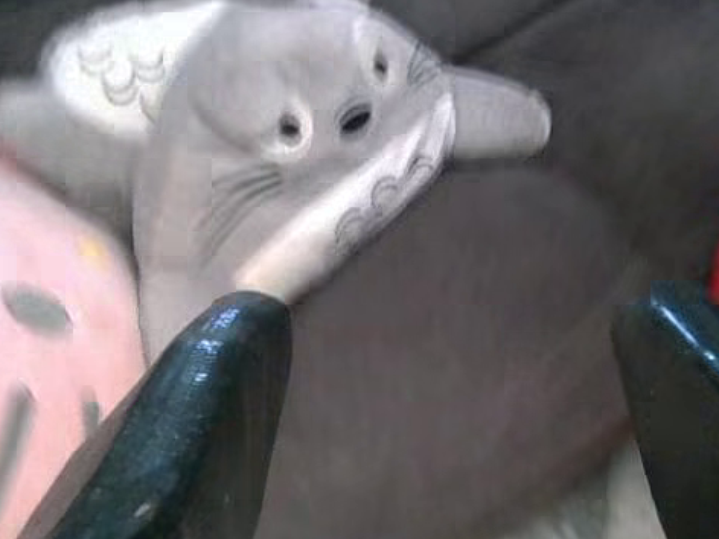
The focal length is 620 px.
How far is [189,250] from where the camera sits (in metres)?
0.513

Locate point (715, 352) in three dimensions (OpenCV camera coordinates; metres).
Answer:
(0.043, 0.010, 0.072)

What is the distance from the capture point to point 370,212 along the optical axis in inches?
23.22

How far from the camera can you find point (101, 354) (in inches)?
17.55

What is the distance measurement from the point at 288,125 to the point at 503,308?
0.808 ft

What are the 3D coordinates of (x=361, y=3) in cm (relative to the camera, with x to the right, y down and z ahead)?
(0.3, -25.5, 60.1)

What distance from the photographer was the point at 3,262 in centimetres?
44.1

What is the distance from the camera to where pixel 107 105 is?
604mm

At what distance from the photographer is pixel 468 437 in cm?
54.2

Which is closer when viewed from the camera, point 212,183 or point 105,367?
point 105,367

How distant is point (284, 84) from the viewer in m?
0.523

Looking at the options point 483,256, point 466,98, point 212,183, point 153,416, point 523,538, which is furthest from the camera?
point 523,538

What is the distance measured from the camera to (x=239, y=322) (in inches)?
3.36

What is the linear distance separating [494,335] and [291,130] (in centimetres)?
25.0

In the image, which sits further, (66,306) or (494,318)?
(494,318)

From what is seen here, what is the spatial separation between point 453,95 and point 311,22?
7.21 inches

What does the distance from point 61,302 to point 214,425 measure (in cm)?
42.8

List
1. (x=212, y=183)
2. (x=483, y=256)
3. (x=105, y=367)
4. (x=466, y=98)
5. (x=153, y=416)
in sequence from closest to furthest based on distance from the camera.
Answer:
(x=153, y=416) < (x=105, y=367) < (x=212, y=183) < (x=483, y=256) < (x=466, y=98)

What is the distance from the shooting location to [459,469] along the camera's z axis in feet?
1.801

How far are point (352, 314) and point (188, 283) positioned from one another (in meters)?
0.143

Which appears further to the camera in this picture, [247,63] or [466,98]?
[466,98]

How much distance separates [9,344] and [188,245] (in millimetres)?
152

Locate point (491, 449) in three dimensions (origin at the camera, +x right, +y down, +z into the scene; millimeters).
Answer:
(121, 166, 555)
